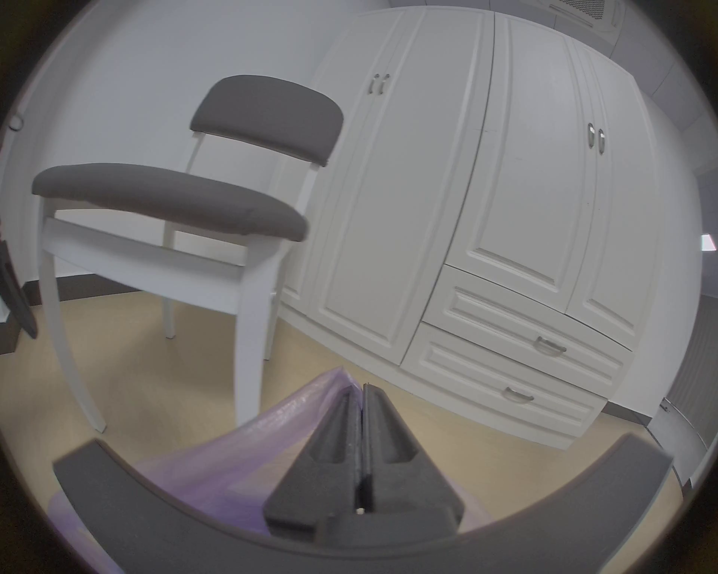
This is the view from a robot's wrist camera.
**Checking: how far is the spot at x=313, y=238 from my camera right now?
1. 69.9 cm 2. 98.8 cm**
1

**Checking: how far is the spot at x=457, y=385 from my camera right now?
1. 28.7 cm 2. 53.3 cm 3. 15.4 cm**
2

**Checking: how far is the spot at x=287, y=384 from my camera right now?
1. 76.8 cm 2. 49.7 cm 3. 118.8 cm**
2

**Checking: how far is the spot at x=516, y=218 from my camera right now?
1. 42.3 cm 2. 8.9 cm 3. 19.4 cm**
1

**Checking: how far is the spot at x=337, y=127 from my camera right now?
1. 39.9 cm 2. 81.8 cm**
1

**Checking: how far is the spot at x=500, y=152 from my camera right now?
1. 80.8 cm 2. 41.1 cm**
2

